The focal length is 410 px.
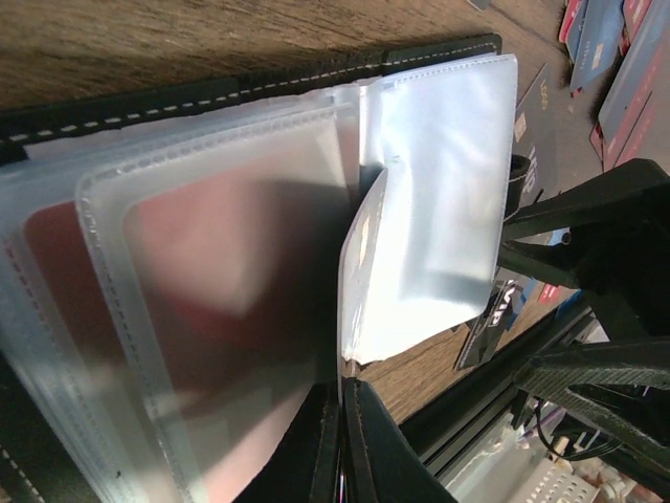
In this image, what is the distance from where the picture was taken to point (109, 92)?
0.207 ft

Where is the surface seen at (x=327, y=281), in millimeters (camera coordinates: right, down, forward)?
(-3, 7, 112)

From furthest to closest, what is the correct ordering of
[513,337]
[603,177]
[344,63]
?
[513,337]
[603,177]
[344,63]

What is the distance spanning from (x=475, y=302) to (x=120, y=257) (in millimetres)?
127

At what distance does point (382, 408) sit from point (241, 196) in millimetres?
48

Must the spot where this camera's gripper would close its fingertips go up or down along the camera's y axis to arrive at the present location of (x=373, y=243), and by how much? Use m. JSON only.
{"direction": "up", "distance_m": 0.038}

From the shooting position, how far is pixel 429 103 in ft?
0.355

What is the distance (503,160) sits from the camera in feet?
0.431

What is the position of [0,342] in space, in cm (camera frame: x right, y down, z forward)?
(-5.1, 1.3, 6.1)

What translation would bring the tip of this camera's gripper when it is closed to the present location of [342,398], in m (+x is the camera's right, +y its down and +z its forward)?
(0.000, -0.006, -0.013)

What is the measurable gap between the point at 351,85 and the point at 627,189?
0.127 metres

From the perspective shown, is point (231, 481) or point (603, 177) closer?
point (231, 481)

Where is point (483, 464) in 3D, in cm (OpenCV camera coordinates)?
(12.7, 18.4, 35.8)

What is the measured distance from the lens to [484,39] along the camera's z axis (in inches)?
5.02

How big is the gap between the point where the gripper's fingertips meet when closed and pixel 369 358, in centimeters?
4.9

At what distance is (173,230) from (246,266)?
0.064 ft

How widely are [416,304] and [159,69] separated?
0.105 m

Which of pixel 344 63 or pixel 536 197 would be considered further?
pixel 536 197

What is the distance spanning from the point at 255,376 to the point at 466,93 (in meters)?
0.096

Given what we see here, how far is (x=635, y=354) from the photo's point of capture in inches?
4.71

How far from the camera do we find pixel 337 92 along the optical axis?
9.0cm

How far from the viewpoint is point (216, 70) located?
73 mm

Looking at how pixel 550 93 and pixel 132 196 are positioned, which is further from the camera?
pixel 550 93

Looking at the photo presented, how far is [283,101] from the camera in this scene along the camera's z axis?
8.3cm

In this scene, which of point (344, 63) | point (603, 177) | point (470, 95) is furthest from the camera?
point (603, 177)

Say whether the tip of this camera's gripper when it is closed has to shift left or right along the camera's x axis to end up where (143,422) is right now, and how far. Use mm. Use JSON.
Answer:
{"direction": "left", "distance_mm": 42}

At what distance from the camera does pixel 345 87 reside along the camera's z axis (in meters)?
0.092
